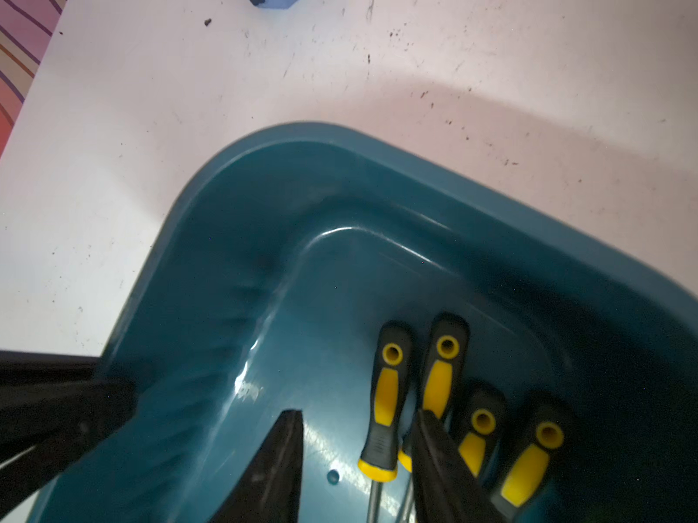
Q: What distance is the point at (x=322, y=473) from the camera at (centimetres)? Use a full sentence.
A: Along the camera's viewing axis, the point at (x=322, y=473) is 14.4 cm out.
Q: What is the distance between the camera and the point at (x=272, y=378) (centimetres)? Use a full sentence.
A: The depth of the point at (x=272, y=378) is 16.1 cm.
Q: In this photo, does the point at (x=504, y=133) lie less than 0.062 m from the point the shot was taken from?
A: nope
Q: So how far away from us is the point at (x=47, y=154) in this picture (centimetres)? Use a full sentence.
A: The camera is separated from the point at (x=47, y=154) by 26.8 cm.
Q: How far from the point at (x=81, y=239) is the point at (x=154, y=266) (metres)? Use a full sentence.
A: Going straight from the point at (x=154, y=266) to the point at (x=81, y=239) covers 0.174 m.
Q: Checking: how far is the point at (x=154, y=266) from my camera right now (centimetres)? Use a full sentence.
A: The camera is separated from the point at (x=154, y=266) by 11.9 cm.
